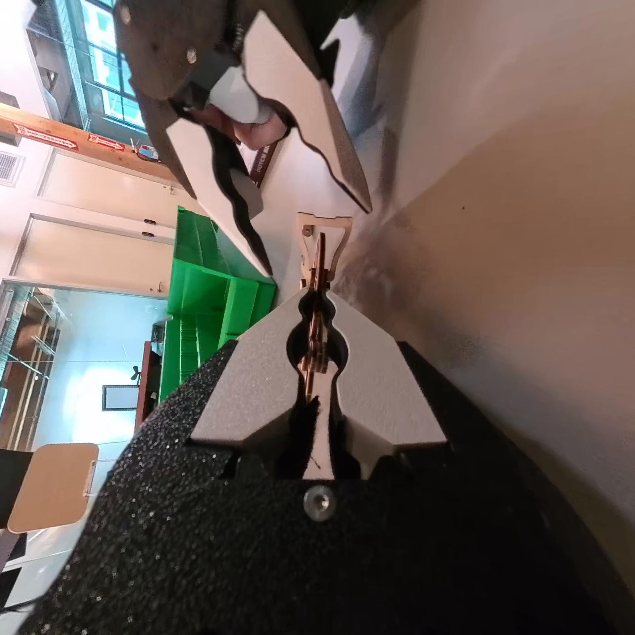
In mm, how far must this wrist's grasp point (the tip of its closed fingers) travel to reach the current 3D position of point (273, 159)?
284

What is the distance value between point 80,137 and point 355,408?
403.1cm

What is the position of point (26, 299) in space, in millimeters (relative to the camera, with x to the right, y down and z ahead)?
(-3474, -215, 3182)

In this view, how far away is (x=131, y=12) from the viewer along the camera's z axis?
137mm

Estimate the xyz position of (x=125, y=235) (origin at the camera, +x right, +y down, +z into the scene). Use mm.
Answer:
(-2827, -1198, 3916)

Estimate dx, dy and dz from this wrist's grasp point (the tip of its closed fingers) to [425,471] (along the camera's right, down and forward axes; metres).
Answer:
(0.023, 0.049, -0.094)

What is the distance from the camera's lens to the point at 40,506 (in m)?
1.10

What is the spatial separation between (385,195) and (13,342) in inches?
177.43

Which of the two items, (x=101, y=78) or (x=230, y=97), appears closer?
(x=230, y=97)

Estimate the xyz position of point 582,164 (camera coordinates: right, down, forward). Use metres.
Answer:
(0.079, -0.046, 0.080)

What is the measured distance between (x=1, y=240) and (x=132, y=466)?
4898mm

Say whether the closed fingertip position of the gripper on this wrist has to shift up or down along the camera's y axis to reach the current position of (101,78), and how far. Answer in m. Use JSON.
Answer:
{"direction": "up", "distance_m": 3.781}

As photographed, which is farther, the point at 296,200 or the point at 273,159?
the point at 273,159

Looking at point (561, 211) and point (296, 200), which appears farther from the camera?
point (296, 200)

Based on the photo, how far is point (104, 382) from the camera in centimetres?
318.9

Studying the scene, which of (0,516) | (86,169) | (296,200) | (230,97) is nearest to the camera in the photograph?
(230,97)

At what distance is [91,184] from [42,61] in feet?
5.06

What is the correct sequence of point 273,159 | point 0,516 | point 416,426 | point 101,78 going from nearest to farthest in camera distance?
point 416,426 → point 273,159 → point 0,516 → point 101,78

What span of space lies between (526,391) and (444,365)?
0.03m

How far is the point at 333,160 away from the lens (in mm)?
139

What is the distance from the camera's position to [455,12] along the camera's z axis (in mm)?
123

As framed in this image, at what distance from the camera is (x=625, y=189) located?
7.2 centimetres

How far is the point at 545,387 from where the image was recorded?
83mm

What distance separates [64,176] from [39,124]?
1.53m

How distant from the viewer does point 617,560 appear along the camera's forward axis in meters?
0.07

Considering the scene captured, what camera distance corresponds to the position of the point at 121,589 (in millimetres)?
40

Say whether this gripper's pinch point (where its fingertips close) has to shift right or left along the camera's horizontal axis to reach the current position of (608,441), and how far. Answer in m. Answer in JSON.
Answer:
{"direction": "right", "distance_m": 0.077}
